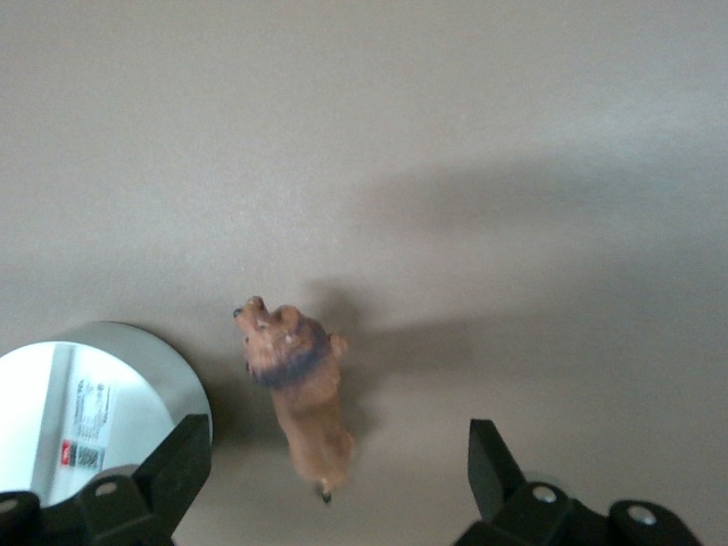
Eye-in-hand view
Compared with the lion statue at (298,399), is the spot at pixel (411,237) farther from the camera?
yes

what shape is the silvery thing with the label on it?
round, like a cylinder

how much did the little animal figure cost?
can't tell from the photo

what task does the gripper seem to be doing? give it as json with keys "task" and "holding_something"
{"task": "reaching for a small brown animal figurine, likely to pick it up", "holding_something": false}

